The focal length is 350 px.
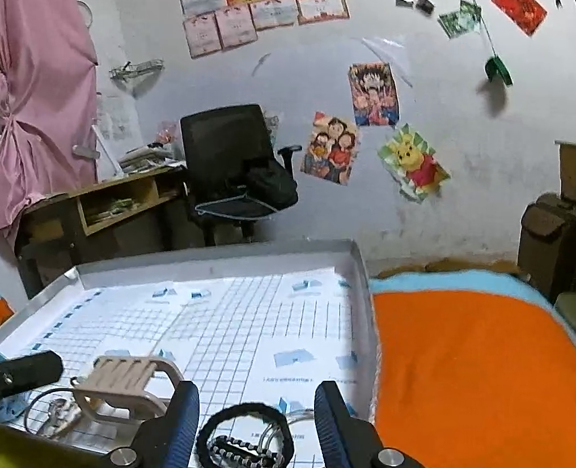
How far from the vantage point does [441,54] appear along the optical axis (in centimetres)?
168.7

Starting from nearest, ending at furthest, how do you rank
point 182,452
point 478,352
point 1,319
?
point 182,452
point 478,352
point 1,319

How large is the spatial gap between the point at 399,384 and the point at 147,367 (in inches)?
5.94

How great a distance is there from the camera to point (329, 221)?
2.05 m

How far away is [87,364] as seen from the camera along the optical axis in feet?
0.77

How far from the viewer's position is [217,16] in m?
1.80

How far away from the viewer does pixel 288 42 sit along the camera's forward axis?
1.80 meters

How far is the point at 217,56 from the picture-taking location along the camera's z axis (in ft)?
6.14

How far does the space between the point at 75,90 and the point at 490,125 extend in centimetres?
219.6

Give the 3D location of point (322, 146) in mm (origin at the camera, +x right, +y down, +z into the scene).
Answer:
(202, -503, 1942)

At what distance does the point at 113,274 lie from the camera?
384 millimetres

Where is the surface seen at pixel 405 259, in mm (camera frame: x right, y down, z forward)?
(712, 132, 2025)

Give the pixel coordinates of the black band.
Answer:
[245, 438]

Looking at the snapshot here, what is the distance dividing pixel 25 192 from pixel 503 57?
249.0 cm

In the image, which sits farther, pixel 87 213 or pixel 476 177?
pixel 476 177

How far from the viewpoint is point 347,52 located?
177.5 centimetres

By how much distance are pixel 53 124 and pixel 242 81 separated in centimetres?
107.0
